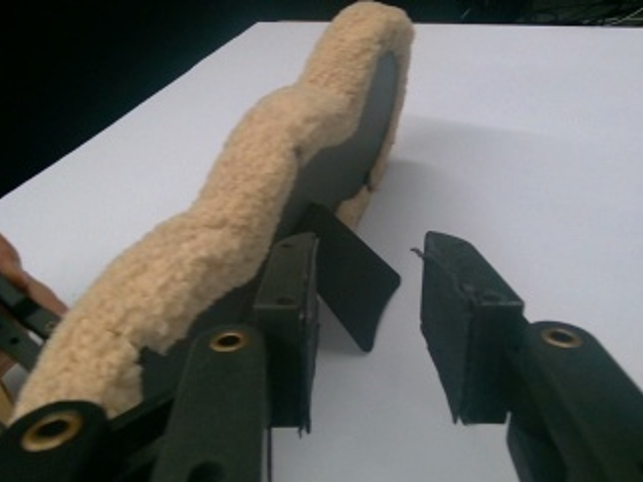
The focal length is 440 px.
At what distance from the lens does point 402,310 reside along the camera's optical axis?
0.25 m

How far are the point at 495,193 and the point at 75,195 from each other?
0.39m

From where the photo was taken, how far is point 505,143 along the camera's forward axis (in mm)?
315

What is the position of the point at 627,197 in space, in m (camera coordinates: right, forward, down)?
(0.182, 0.253, -0.026)

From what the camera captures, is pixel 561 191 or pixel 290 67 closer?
pixel 561 191

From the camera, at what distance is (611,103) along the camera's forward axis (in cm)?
31.2

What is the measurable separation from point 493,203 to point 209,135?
0.959 feet

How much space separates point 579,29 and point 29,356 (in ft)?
1.59

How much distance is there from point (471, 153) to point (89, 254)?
1.034ft

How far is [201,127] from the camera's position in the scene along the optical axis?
466 mm

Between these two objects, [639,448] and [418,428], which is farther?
[418,428]

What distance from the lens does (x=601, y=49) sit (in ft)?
1.19

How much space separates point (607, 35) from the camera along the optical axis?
372 millimetres

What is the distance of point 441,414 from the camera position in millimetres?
201

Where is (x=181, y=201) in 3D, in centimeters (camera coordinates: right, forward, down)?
(-12.0, 38.0, -3.4)

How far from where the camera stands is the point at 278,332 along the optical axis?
0.07 m

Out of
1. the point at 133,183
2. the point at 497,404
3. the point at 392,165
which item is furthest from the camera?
the point at 133,183
